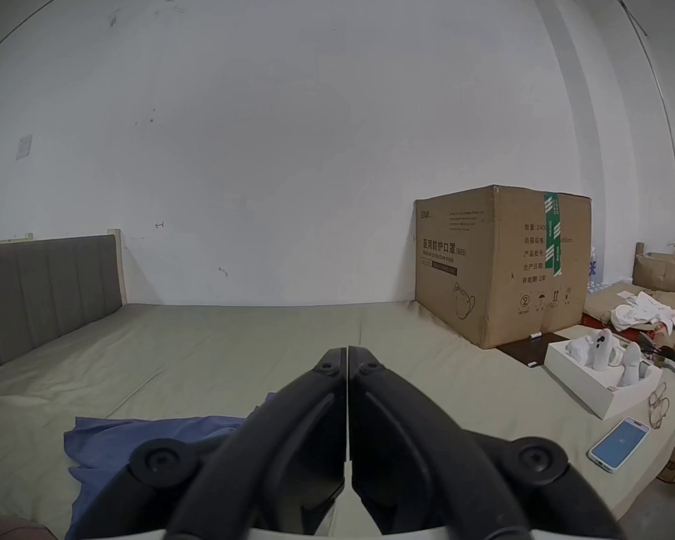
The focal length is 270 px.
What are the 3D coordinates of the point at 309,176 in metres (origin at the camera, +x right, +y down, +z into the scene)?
(-0.132, -0.422, 1.168)

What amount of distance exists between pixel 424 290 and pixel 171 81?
1675mm

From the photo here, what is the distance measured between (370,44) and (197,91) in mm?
945

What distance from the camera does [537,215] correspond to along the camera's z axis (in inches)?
26.64

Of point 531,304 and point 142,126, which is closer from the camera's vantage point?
point 531,304

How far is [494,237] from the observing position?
677 mm

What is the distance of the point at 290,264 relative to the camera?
1.23 meters

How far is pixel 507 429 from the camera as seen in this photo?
0.39m

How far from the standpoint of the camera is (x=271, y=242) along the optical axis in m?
1.20

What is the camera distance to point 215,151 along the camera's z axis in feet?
3.59

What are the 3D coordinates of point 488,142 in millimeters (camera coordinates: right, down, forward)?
(850, -697, 1231)

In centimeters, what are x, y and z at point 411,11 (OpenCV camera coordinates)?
(43.8, -152.7, 104.7)

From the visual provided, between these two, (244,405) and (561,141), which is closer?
(244,405)

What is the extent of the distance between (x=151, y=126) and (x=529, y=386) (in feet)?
5.95

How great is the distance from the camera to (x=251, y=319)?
104.0 centimetres

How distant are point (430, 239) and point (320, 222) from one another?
49.8 centimetres

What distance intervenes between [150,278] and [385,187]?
126.1 centimetres

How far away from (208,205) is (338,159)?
2.132 feet

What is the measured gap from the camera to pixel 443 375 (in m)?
0.61

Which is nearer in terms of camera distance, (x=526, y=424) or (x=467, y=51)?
(x=526, y=424)

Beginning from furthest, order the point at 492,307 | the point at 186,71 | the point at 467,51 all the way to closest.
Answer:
the point at 467,51, the point at 186,71, the point at 492,307

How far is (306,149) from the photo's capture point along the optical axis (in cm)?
114.3

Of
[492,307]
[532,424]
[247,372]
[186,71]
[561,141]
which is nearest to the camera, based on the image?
[532,424]
